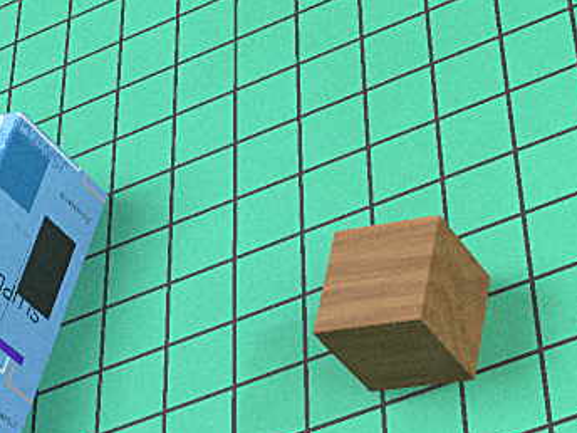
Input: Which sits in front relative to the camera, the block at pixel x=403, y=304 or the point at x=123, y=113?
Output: The block at pixel x=403, y=304.
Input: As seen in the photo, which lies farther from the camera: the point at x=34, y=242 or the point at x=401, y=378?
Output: The point at x=34, y=242.
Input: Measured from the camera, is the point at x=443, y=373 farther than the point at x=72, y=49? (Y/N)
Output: N.
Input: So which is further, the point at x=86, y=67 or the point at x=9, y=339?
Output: The point at x=86, y=67.
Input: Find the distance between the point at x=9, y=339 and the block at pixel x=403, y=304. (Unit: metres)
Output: 0.160 metres.
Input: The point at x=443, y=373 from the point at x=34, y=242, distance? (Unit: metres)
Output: 0.166 metres.
